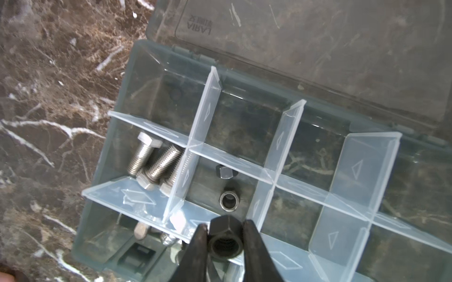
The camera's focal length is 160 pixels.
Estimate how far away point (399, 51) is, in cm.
16.5
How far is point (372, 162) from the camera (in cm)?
12.5
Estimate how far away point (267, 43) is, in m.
0.175
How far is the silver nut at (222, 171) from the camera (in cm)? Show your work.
Actual span ≈ 2.1 cm
Opposite edges: (216, 169), (234, 176)
Span in the image = √((234 − 216)² + (176 − 169)²) = 19 px
Distance = focal length × actual span / span in the image = 160 × 2.1 / 19 = 17.7 cm
